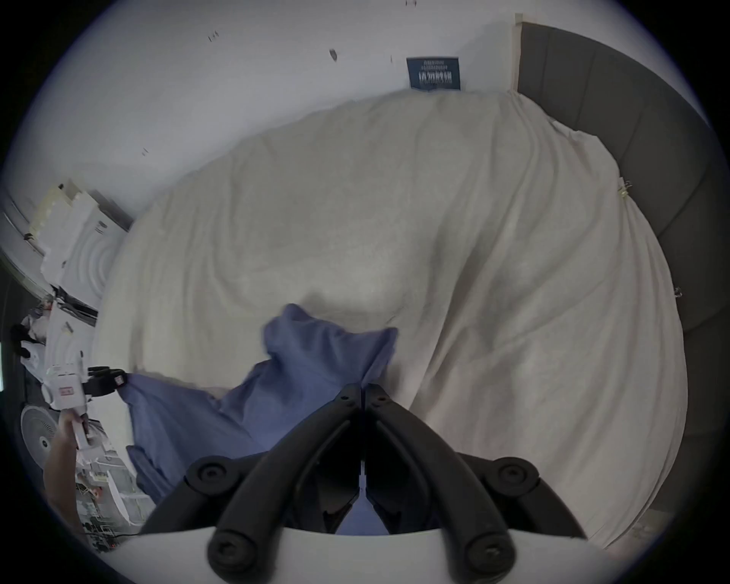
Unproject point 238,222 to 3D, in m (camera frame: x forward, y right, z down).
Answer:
(0.338, -0.231, -0.127)

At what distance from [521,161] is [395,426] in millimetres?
383

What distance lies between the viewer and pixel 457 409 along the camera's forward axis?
16.3cm

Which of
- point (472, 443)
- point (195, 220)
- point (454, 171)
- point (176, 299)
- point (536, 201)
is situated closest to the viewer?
point (472, 443)

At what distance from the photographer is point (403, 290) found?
21.5 cm

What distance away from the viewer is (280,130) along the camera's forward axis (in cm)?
51.0

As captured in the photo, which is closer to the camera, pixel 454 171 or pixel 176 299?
pixel 454 171

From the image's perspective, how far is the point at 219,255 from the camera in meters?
0.318

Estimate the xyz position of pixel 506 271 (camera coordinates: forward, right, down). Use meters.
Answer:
(0.190, 0.145, -0.021)

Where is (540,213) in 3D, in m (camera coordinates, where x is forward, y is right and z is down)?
(0.198, 0.217, -0.098)

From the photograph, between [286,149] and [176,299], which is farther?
[286,149]

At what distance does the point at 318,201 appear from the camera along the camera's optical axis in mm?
303

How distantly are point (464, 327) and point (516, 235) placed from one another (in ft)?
0.411

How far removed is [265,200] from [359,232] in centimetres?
21.5

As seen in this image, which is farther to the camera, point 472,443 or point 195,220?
point 195,220

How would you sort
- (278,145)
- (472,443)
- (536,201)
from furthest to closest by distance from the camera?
(278,145), (536,201), (472,443)

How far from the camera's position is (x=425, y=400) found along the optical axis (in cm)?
17.2

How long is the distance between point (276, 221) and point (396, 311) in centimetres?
23.4

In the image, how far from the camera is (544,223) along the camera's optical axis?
0.193m

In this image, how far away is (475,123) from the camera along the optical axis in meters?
0.309

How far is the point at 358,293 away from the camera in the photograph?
0.227 meters

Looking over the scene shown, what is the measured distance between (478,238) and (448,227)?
0.123 ft

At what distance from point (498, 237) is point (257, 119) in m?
0.886
